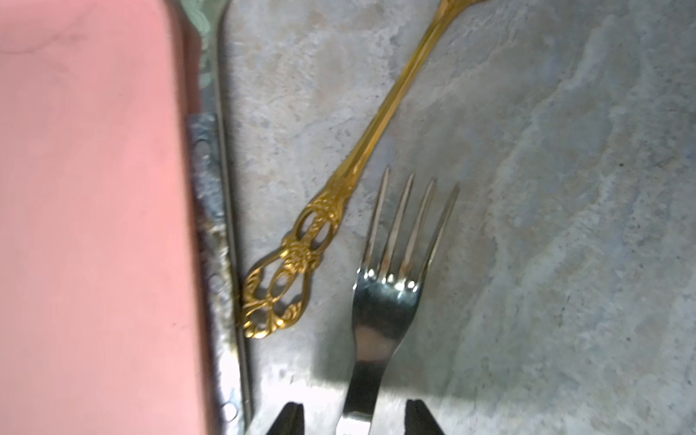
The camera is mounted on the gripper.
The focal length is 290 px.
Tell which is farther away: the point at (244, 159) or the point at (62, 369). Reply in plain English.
Of the point at (244, 159) and the point at (62, 369), the one with the larger depth is the point at (62, 369).
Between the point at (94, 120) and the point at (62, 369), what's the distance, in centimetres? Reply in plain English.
The 3D distance between the point at (94, 120) and the point at (62, 369) comes to 10.2 centimeters.
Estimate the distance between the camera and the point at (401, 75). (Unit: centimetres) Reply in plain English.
The camera sees the point at (401, 75) at a depth of 9.4 centimeters.
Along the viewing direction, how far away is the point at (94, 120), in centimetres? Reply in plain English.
From where the picture was taken, the point at (94, 120) is about 10.2 centimeters away.
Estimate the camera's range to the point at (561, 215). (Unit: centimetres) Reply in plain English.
By my estimate, the point at (561, 215) is 10.0 centimeters from the camera.
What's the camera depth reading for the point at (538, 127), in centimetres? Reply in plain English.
Along the camera's viewing axis, the point at (538, 127) is 9.4 centimeters out.
